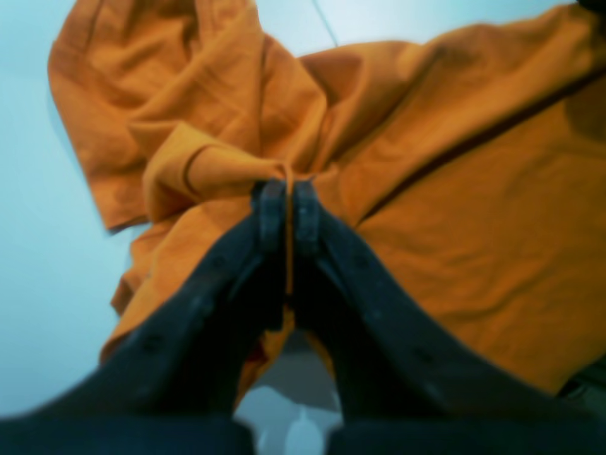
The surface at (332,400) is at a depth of 0.244 m.
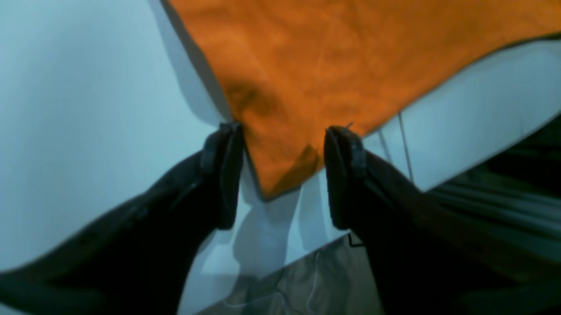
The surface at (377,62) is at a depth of 0.144 m.
